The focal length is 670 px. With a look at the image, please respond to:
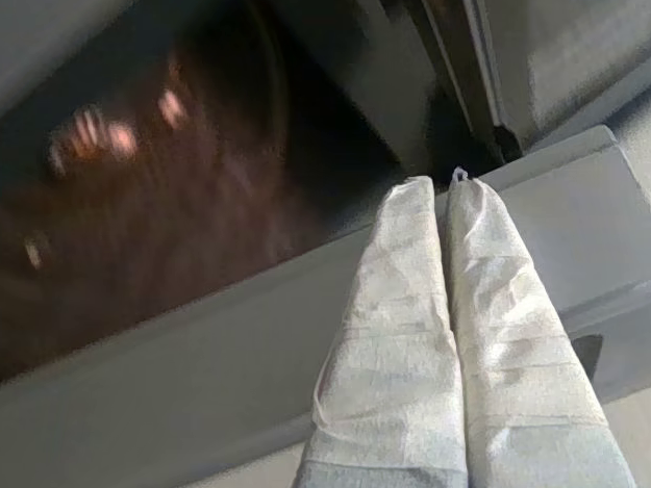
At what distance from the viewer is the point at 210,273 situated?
397mm

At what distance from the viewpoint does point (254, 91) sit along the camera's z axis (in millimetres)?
390

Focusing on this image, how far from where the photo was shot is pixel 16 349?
0.428 metres

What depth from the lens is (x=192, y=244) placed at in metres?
0.400

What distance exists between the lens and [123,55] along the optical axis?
0.158 m

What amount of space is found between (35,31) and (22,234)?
0.304 meters

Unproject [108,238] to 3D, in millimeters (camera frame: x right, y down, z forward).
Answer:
(-129, -3, 414)

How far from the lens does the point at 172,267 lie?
0.404 m

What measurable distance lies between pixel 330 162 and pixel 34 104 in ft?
0.760

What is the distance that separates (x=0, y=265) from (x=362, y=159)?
0.237m

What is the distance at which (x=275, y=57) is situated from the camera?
386 mm

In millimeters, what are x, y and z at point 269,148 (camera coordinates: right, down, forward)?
(-32, -55, 388)

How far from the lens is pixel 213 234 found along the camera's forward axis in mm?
397

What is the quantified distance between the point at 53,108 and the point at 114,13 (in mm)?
28

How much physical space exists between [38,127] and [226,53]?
244 millimetres

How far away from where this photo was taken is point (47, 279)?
423 millimetres

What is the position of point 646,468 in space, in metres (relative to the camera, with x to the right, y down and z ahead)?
(0.177, 0.124, 0.360)

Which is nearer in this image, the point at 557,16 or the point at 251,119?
the point at 557,16

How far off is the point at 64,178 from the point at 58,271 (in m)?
0.057
